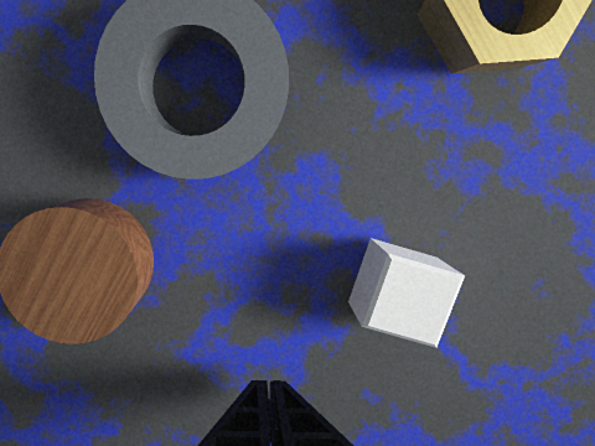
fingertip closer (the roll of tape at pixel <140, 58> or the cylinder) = the cylinder
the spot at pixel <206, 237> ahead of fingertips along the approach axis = 0.014 m
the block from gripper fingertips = 0.060 m
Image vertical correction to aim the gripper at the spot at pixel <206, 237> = up
